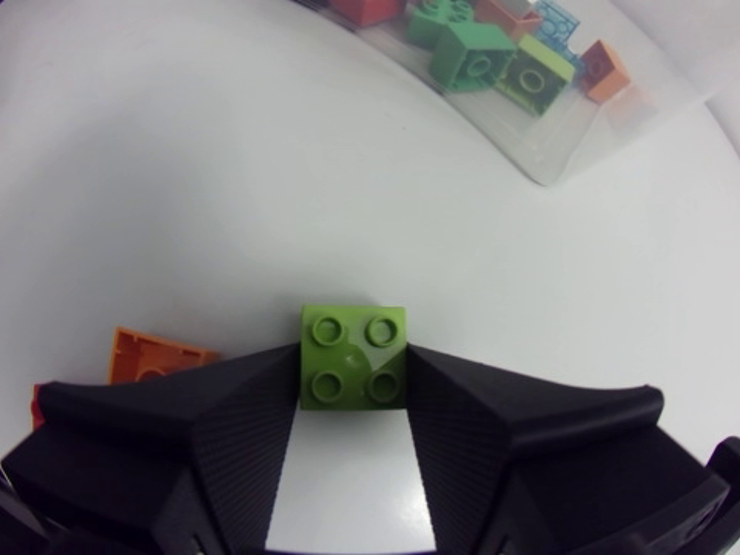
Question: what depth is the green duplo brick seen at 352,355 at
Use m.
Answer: approximately 0.094 metres

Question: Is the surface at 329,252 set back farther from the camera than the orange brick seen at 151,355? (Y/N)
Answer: Y

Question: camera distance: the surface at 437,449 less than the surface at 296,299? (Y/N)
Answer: Y

